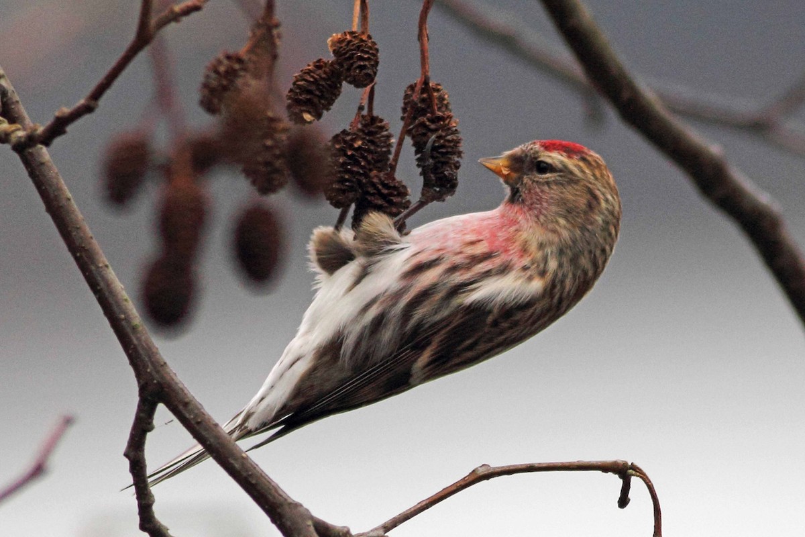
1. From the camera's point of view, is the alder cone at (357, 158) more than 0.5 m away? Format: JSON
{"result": false}
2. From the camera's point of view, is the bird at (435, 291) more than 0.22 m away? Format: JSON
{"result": true}
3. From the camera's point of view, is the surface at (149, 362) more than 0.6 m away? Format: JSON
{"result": false}
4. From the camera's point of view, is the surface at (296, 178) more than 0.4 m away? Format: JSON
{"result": false}
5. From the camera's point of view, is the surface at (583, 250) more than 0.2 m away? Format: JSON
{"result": true}
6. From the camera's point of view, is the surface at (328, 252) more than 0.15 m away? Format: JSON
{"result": true}
